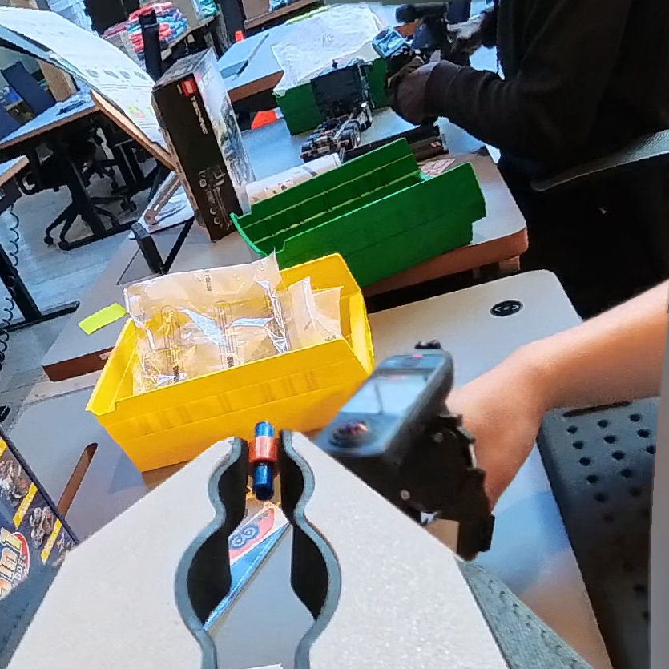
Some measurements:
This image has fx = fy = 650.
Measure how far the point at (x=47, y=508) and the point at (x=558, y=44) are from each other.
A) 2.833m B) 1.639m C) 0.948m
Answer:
C) 0.948m
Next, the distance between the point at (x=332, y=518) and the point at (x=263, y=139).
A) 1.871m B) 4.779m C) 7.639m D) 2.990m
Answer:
A) 1.871m
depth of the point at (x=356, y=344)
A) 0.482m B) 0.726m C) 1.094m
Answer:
B) 0.726m
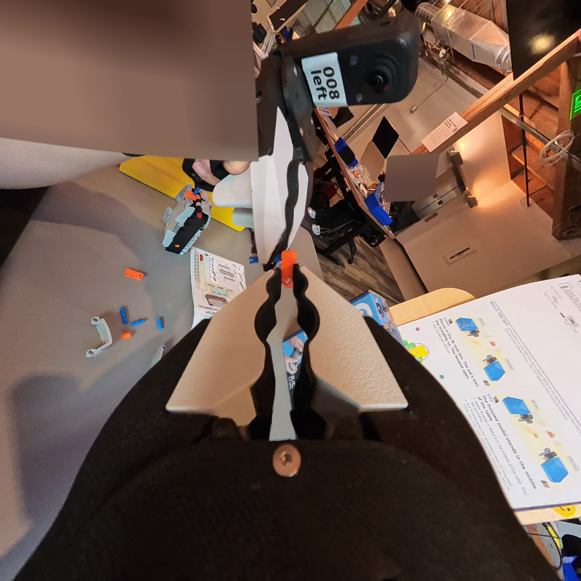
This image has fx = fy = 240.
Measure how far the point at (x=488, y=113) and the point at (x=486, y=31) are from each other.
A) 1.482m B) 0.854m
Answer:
A) 1.482m
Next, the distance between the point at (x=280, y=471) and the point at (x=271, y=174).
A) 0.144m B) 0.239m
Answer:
A) 0.144m
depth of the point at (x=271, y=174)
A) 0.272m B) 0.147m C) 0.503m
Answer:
B) 0.147m
